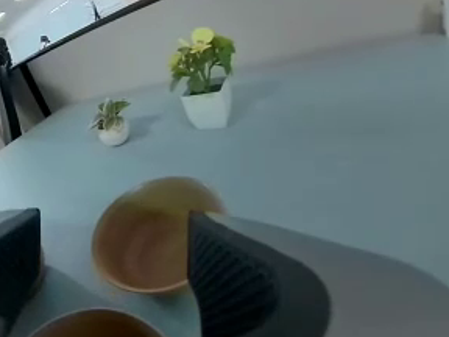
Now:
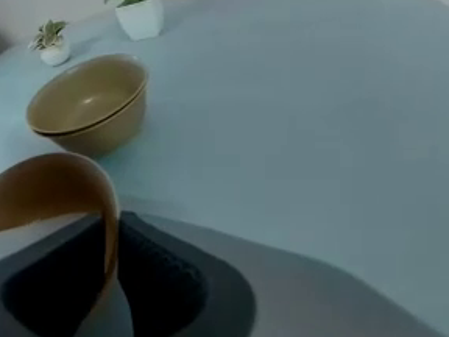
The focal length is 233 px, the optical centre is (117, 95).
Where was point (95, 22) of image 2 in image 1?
[155, 94]
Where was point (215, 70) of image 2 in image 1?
[293, 189]
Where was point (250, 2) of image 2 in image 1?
[323, 87]
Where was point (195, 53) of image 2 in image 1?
[269, 160]
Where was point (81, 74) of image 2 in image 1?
[148, 188]
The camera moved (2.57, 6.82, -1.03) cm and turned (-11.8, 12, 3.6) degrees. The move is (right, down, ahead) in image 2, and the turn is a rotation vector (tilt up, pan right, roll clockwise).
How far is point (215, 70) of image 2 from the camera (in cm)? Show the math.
In image 1: (293, 189)
Lens distortion: too large to triangulate
Depth by eye ~ 25.3 cm
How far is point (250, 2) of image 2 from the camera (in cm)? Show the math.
In image 1: (323, 87)
Lens distortion: too large to triangulate
Depth by eye ~ 38.7 cm
